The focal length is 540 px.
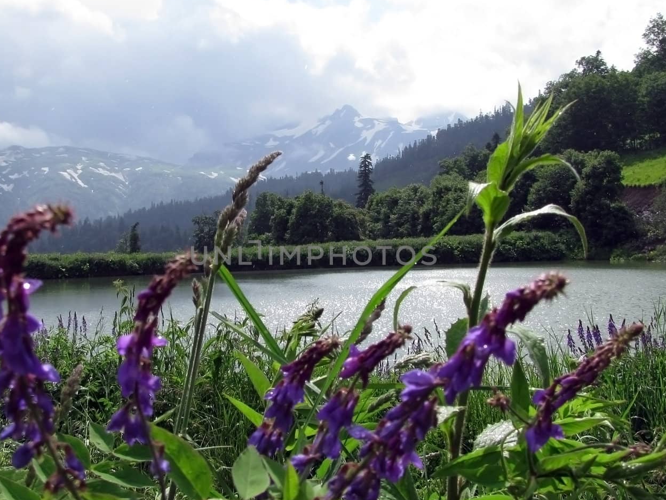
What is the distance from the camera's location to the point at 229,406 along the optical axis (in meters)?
4.54

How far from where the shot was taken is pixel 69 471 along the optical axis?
0.62 meters

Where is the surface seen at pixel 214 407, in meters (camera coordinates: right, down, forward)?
(-1.03, 1.38, 4.67)

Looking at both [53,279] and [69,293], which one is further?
[53,279]

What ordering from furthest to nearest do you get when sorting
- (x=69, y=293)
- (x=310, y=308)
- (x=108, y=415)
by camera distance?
(x=69, y=293)
(x=108, y=415)
(x=310, y=308)

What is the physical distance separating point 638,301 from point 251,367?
52.5ft

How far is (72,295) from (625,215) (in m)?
45.0

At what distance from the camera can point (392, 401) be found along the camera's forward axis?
48.6 inches

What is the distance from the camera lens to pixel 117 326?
20.0 feet

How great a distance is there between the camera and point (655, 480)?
9.31 ft

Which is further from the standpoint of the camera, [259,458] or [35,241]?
[259,458]

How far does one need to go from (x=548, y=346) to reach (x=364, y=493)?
6764 mm

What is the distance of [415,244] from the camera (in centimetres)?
4459

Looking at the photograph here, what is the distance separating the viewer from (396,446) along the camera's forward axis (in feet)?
2.17

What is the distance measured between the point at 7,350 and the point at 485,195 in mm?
793

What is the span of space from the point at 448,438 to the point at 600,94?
81.0 m

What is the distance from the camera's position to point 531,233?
42246 mm

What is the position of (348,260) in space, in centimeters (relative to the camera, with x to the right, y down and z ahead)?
(123, 84, 4321)

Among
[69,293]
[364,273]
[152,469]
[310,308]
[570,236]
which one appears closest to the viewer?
[152,469]

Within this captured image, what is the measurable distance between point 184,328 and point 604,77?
3298 inches

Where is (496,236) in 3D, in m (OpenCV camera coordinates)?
(0.31, -0.03, 1.05)

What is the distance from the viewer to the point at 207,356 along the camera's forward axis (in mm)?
4411

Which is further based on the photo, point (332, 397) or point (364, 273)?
point (364, 273)
